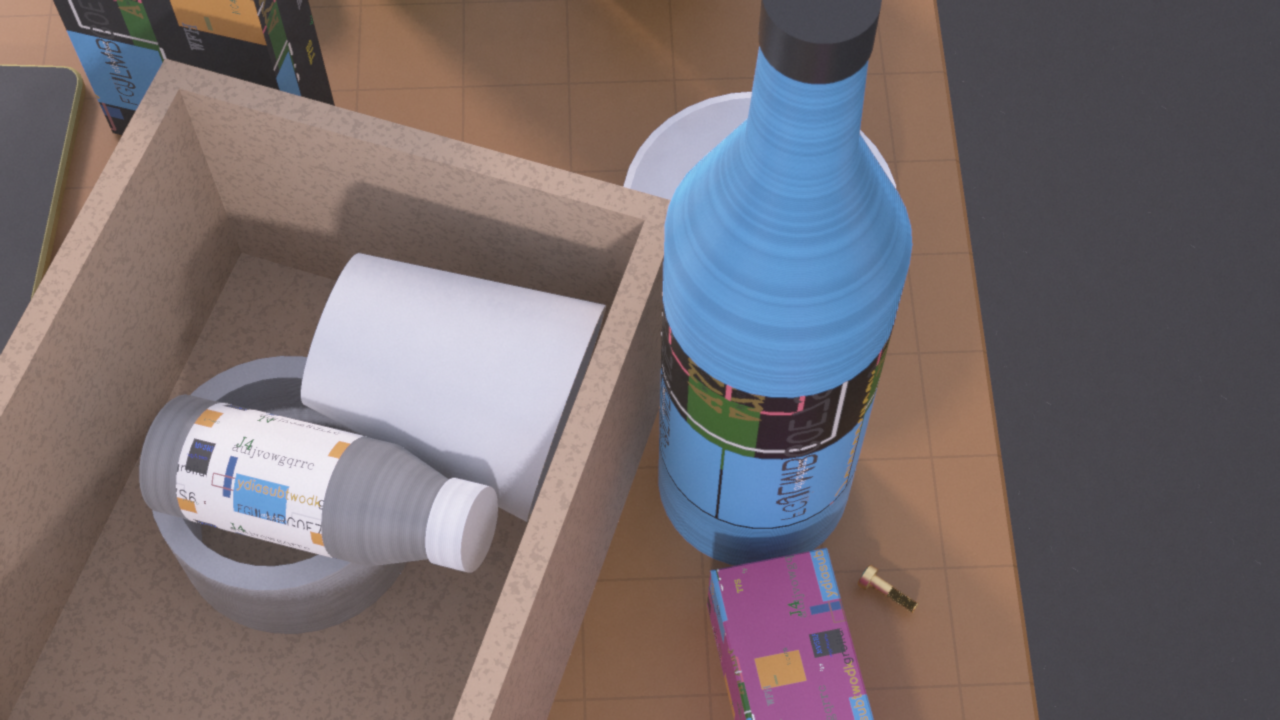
Prompt: Measure the bottle at pixel (311, 487) to point (273, 209), straight line. No need to be exact.
Response: The actual distance between the bottle at pixel (311, 487) and point (273, 209) is close to 15 centimetres.

Prompt: Is it the bottle at pixel (311, 487) or point (127, 456) that's closer to the camera?
Response: When the bottle at pixel (311, 487) and point (127, 456) are compared by distance to the camera, the closer is the bottle at pixel (311, 487).

Prompt: Checking: how far is the cup at pixel (453, 370) from the bolt at pixel (885, 588)? No need to be exact.
Response: The cup at pixel (453, 370) and the bolt at pixel (885, 588) are 19 centimetres apart.

Prompt: From this vantage point, how far off is the cup at pixel (453, 370)? No need to be exact.
Response: The photo places the cup at pixel (453, 370) at a depth of 62 centimetres.

Prompt: Work out how far the bolt at pixel (885, 588) is from the camera's viewpoint. No need to be exact.
Response: The camera sees the bolt at pixel (885, 588) at a depth of 69 centimetres.

Prompt: What's the range from the camera to point (96, 168)? No need to be exact.
Response: From where the picture was taken, point (96, 168) is about 79 centimetres away.

